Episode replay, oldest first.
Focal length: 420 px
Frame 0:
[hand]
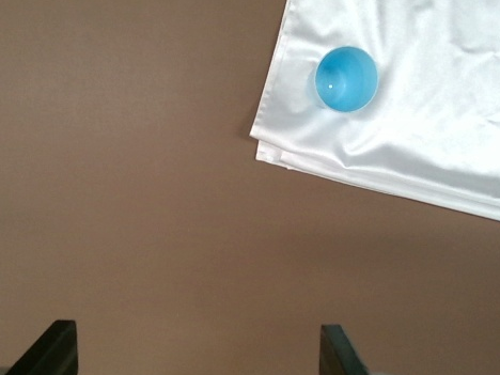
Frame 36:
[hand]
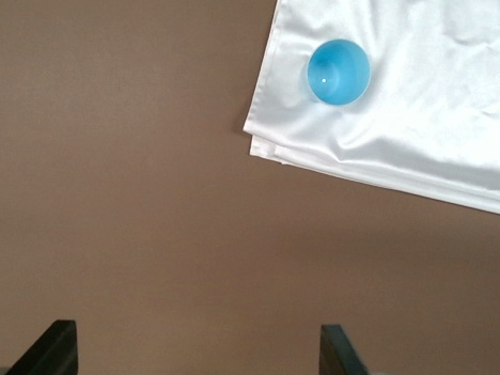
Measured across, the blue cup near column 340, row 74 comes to 0.074 m.
